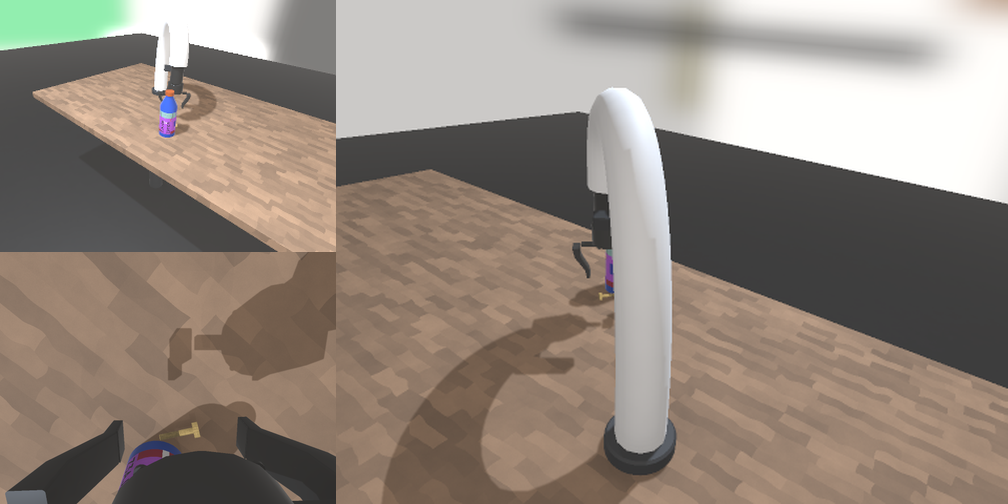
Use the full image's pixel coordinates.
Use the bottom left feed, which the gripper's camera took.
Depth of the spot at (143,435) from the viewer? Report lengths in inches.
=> 8.3 inches
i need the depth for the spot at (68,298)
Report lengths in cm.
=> 18.1 centimeters
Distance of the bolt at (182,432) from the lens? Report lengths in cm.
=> 19.8 centimeters
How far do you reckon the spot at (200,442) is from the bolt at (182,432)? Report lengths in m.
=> 0.027 meters
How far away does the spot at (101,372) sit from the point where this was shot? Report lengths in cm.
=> 19.6 centimeters
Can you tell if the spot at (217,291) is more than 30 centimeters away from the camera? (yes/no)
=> no
